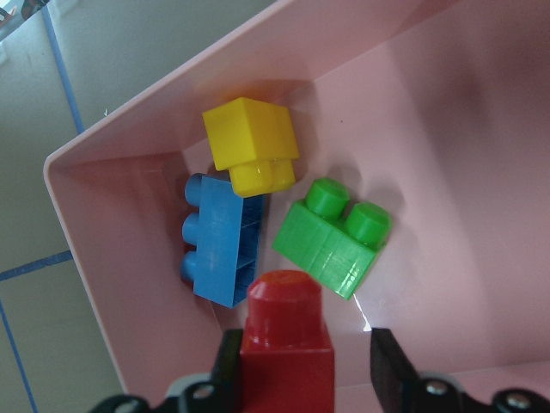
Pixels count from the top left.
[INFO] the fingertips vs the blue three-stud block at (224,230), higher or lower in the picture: Lower.
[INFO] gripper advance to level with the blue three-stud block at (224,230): 0.136 metres.
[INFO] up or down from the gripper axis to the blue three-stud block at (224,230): Up.
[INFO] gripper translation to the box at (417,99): 0.077 metres to the right / 0.115 metres up / 0.108 metres forward.
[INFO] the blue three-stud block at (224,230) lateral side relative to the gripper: Left.
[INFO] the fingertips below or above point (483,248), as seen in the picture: Below.
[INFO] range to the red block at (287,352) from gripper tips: 0.031 metres.
